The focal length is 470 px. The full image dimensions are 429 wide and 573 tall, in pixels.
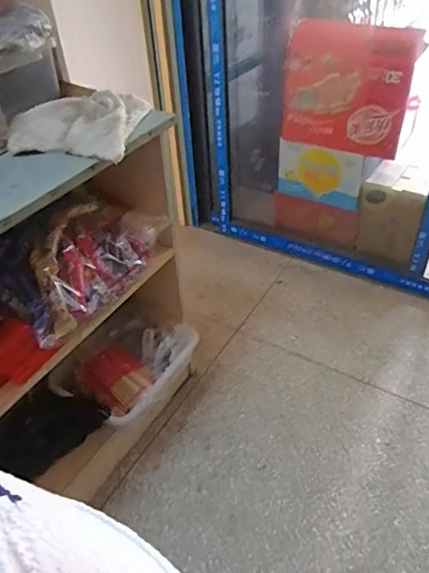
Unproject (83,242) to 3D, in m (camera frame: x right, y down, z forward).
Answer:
(-0.269, -0.090, 0.978)

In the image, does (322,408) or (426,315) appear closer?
(322,408)

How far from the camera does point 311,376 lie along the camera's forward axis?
1.388 metres

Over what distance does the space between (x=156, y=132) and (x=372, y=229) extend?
1014 mm

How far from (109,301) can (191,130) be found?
1.263 metres

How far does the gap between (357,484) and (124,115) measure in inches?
38.84

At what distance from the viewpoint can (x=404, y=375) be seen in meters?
1.382

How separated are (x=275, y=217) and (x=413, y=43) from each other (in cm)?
74.5

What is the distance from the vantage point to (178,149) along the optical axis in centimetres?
208.0

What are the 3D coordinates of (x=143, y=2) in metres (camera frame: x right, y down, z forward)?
(-0.273, -1.092, 1.836)

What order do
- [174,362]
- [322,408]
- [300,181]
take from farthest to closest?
[300,181], [322,408], [174,362]

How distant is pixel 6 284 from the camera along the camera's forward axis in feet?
2.940

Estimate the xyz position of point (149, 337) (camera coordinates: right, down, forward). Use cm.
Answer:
(-16.6, 13.1, 120.8)

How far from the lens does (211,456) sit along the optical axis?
122.0cm

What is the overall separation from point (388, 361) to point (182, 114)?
1.273m

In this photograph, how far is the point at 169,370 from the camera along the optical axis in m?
1.158

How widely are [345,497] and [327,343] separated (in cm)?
49.3

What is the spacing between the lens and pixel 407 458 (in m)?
1.193

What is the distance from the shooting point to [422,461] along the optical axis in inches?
46.61

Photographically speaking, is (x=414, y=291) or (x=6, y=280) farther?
(x=414, y=291)

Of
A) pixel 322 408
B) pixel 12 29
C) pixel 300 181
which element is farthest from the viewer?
pixel 300 181

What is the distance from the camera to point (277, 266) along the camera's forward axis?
178.2 centimetres

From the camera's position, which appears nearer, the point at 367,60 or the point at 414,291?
the point at 367,60
